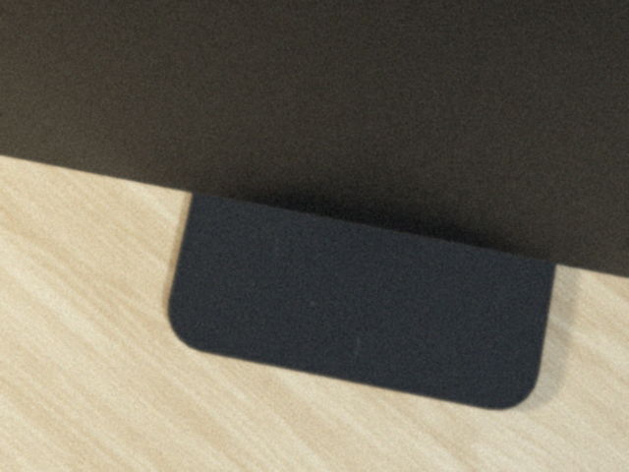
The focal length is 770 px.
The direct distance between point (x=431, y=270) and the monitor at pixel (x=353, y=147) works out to 0.231 m.
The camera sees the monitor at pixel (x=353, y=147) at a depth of 0.230 m.
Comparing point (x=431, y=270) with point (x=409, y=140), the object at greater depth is point (x=431, y=270).
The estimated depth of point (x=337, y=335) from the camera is 0.445 m.
